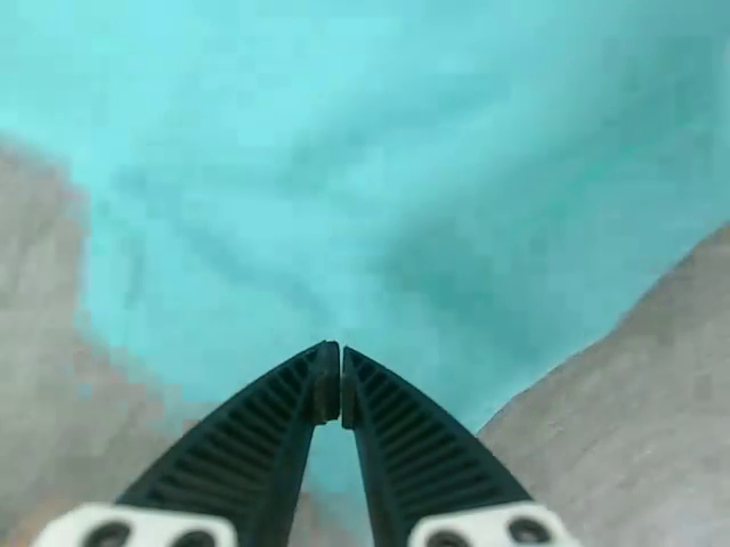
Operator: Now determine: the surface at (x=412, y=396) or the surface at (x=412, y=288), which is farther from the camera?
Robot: The more distant is the surface at (x=412, y=288).
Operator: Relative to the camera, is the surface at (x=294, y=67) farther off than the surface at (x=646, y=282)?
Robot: No.
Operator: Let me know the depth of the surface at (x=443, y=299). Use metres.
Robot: Its depth is about 0.157 m.
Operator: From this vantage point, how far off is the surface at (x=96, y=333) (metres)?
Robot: Depth: 0.156 m.
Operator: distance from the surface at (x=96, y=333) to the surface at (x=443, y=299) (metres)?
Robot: The distance is about 0.106 m.
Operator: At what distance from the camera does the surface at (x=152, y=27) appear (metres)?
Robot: 0.128 m from the camera.
